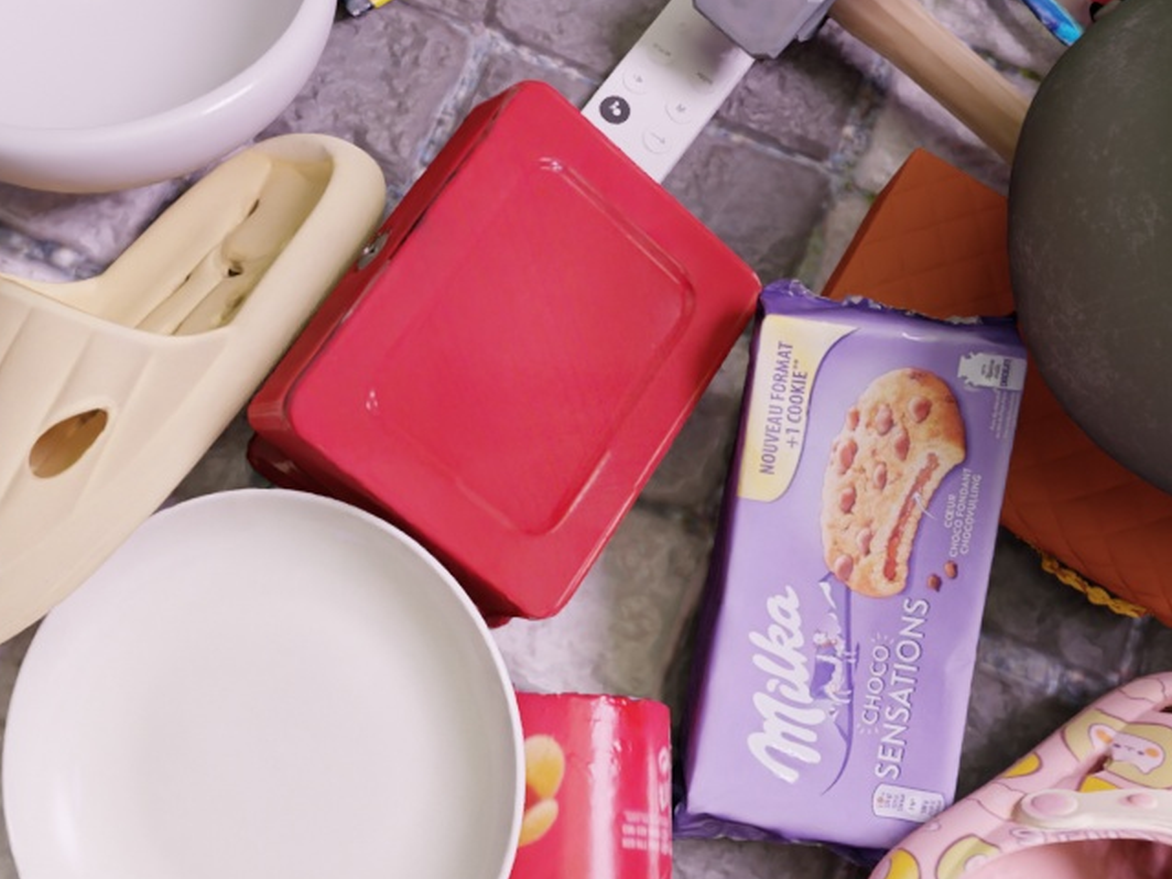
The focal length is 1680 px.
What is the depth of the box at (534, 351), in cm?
60.0
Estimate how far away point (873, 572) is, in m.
0.56
